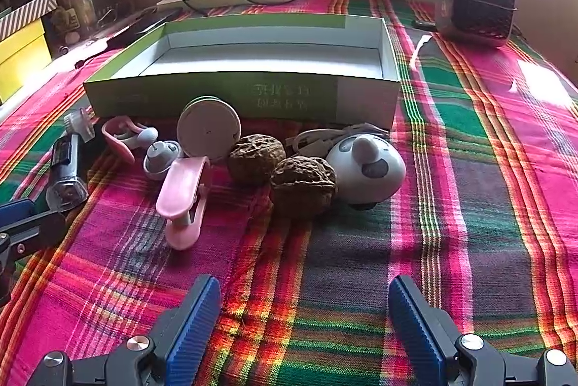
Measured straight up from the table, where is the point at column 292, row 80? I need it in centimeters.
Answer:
3.2 cm
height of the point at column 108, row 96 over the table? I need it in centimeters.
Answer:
2.2 cm
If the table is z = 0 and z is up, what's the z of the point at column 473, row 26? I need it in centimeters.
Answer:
2.8 cm
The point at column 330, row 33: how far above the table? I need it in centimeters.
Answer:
1.7 cm
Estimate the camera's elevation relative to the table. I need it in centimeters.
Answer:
11.8 cm
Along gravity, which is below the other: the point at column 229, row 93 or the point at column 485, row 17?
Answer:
the point at column 229, row 93
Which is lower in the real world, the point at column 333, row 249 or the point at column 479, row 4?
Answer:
the point at column 333, row 249
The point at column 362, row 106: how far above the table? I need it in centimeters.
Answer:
1.8 cm
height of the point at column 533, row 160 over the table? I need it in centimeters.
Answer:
0.0 cm
